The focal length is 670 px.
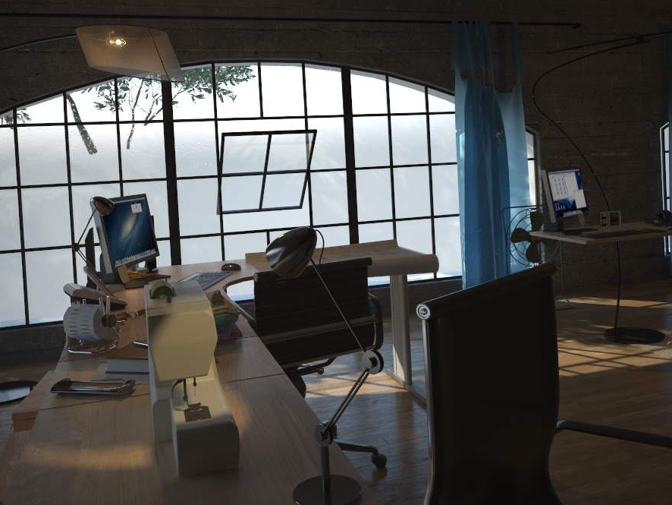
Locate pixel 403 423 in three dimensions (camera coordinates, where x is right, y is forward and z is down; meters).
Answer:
(0.31, 3.23, 0.79)

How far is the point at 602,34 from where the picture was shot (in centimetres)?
564

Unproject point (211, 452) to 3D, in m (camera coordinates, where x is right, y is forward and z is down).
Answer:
(-0.20, 1.16, 0.33)

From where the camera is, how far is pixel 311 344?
2.56 m

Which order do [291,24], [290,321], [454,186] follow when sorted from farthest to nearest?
[454,186], [291,24], [290,321]

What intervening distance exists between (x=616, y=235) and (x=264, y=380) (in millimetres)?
2747

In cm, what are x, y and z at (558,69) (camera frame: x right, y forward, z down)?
(191, 555, -156)

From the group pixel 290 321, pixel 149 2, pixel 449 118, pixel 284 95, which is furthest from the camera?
pixel 284 95

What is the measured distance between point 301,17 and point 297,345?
10.3 ft

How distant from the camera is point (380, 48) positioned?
508 centimetres

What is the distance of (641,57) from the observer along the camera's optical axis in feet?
19.0

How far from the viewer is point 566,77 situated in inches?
220

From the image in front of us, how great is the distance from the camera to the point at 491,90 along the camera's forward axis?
522cm

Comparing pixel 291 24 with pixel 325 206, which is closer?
pixel 291 24

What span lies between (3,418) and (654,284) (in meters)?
5.11

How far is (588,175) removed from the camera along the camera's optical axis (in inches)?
226

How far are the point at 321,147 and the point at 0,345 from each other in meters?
13.6

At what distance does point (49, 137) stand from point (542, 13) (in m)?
17.8

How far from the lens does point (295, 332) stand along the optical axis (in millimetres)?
2508

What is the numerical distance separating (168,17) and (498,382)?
399cm

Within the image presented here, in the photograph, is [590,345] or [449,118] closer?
[590,345]

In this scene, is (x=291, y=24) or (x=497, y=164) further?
(x=497, y=164)

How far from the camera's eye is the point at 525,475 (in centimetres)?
141
